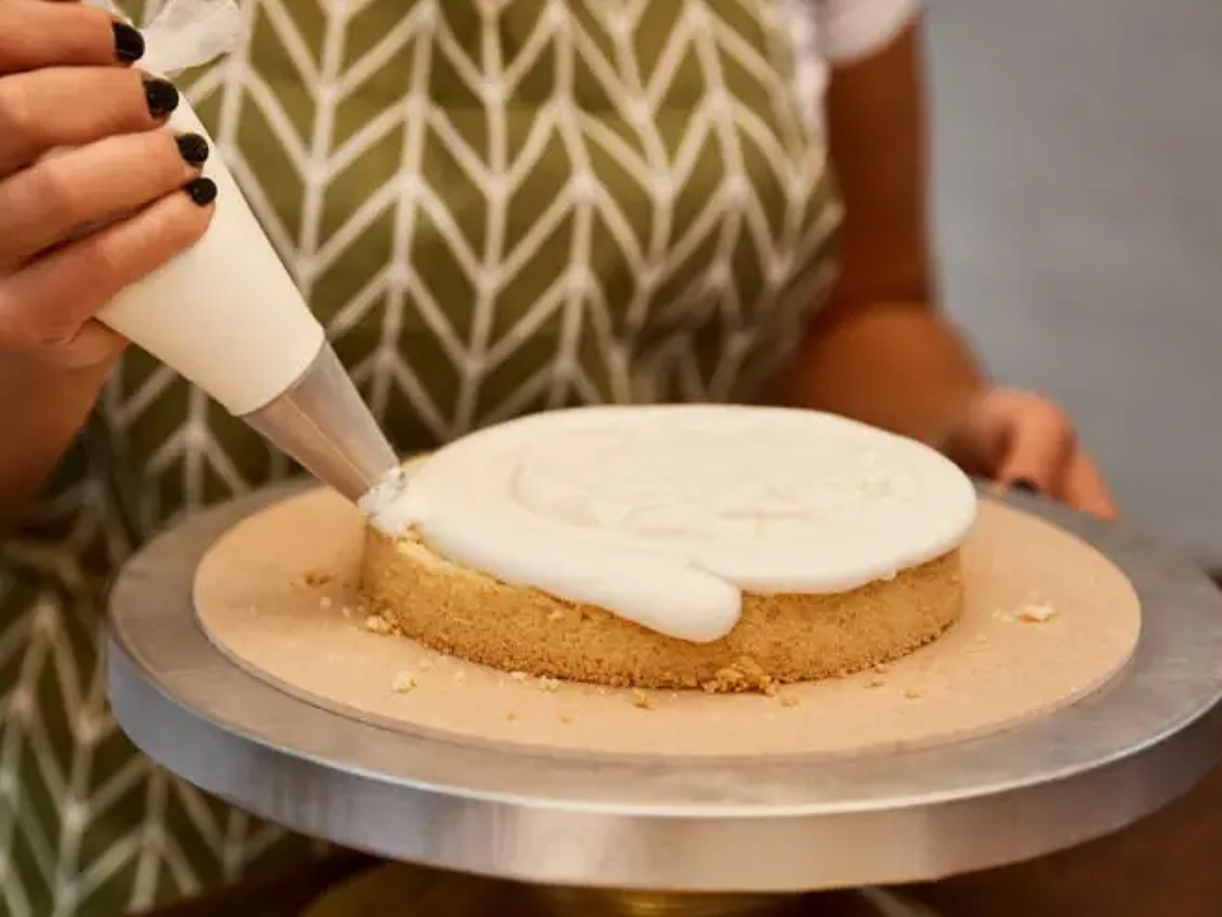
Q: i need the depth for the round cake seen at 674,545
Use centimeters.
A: 78.0 cm
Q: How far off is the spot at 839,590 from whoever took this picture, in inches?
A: 30.5 in
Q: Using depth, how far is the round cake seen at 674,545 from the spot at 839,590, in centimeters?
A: 4.8 cm
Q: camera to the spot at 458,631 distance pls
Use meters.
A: 0.796 m
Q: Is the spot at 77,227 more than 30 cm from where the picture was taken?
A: Yes
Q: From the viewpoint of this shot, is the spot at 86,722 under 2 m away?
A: Yes
